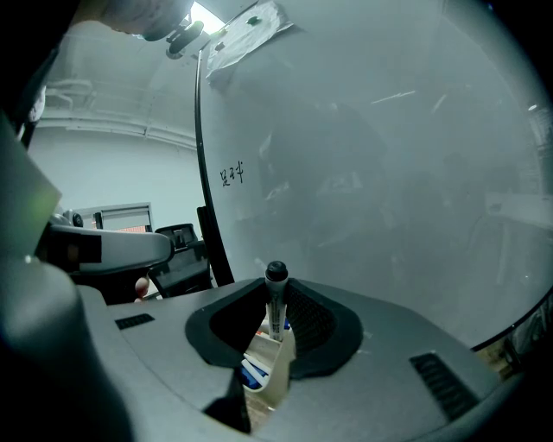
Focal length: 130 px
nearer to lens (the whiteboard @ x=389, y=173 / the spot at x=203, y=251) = The whiteboard @ x=389, y=173.
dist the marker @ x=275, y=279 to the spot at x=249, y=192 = 11 cm.
